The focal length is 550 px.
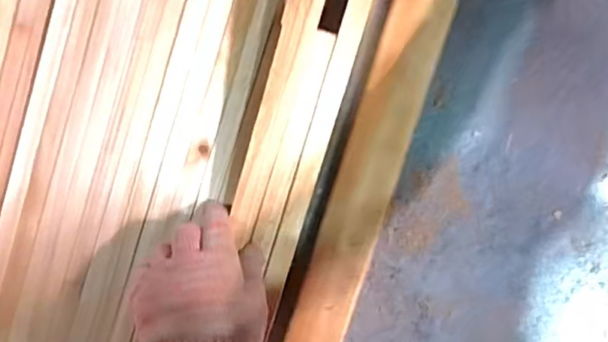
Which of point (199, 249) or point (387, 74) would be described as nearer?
point (199, 249)

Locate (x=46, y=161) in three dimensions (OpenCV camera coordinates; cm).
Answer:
(-23.2, -0.8, 47.8)

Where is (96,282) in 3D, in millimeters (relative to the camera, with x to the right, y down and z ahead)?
(-187, 99, 466)

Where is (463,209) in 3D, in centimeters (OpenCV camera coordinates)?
(13.9, 3.7, 50.9)

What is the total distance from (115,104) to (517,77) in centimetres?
34.8

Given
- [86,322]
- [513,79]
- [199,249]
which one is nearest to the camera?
[199,249]

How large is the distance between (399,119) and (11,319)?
39.3cm

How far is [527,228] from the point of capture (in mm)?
505

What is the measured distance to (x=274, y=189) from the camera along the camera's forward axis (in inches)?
18.31

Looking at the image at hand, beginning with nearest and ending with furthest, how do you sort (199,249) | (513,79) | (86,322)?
(199,249), (86,322), (513,79)

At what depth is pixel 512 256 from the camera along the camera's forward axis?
0.504 m

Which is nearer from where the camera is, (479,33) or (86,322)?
(86,322)

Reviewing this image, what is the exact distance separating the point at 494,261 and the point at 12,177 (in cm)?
44.0

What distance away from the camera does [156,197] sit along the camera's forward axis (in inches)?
18.48

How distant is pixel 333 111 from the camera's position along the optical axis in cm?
47.5

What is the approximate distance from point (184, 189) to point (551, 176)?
1.043 ft

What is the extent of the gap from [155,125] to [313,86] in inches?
5.45

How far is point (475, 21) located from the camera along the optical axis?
51.6 cm

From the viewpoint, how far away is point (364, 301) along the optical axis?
0.502 metres

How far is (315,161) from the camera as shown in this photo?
0.468 meters

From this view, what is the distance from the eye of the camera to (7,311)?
470 mm

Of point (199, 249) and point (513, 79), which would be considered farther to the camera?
point (513, 79)
